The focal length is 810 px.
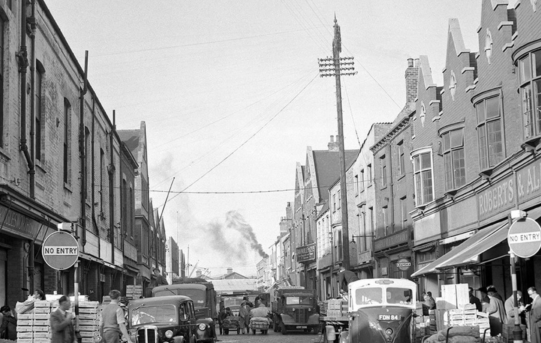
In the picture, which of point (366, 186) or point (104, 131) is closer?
point (104, 131)

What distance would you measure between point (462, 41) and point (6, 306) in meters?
17.8

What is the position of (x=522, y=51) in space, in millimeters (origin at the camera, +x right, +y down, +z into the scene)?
(6309, -3004, 20291)

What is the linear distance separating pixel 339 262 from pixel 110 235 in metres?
23.2

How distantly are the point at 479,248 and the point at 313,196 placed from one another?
177 feet

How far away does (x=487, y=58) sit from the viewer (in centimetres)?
2502

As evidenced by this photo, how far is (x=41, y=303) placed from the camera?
17314 millimetres

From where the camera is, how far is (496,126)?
23.9m

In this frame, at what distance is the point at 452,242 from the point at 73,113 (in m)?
15.0

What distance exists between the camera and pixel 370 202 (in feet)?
156

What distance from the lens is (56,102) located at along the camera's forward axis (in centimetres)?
2717

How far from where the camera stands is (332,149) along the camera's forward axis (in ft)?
256

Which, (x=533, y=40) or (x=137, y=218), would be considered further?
(x=137, y=218)

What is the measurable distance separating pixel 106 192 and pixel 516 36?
23.7m

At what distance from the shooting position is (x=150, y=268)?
2475 inches

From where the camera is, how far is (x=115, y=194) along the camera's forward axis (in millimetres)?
43105

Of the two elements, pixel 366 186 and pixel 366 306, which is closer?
pixel 366 306

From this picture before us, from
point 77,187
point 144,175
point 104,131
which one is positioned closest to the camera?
point 77,187

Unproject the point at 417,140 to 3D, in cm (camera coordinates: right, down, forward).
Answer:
(628, -133, 3464)

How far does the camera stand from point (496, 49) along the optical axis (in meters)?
24.0

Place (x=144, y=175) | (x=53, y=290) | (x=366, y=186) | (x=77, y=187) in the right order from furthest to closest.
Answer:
(x=144, y=175) → (x=366, y=186) → (x=77, y=187) → (x=53, y=290)

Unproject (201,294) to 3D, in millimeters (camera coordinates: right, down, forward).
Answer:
(-2687, 4782, 31497)

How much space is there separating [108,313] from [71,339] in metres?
0.84
